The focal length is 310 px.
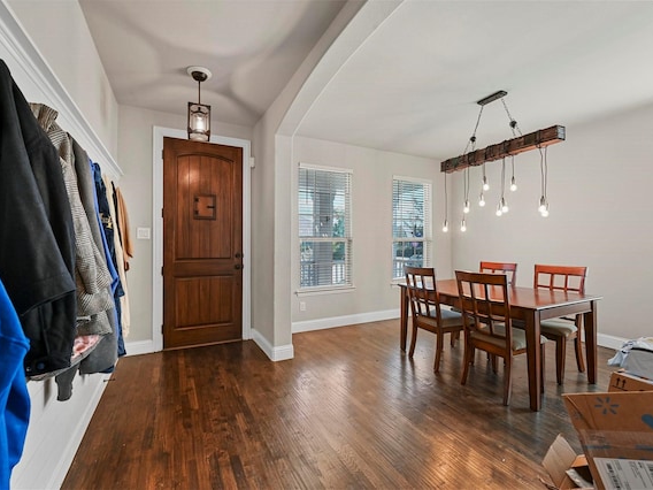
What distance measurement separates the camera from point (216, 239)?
341cm

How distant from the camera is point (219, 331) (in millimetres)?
3434

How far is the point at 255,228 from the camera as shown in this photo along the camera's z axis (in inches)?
139

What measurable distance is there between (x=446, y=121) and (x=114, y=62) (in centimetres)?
330

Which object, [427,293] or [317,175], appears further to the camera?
[317,175]

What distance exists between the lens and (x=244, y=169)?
357 cm

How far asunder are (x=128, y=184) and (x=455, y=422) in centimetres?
351

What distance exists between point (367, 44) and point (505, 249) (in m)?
3.68

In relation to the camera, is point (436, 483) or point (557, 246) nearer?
point (436, 483)

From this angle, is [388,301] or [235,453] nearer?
[235,453]

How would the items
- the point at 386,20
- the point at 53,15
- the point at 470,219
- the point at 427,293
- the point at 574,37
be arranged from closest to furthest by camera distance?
1. the point at 53,15
2. the point at 386,20
3. the point at 574,37
4. the point at 427,293
5. the point at 470,219

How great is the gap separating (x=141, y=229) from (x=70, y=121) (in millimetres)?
1700

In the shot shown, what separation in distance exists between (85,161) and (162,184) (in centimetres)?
203

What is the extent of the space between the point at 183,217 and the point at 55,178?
8.09ft

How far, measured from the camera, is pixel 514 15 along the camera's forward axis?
1.95m

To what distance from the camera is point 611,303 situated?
3599mm

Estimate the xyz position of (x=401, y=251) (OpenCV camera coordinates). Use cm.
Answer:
(120, 10, 501)

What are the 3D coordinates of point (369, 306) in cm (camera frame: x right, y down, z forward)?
(63, 92, 464)

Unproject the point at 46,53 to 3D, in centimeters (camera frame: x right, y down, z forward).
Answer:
(-126, -86, 131)

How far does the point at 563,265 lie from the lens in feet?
13.0

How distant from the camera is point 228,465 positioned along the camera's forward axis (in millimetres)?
1585

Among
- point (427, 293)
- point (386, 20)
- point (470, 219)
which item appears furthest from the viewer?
point (470, 219)

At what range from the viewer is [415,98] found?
119 inches
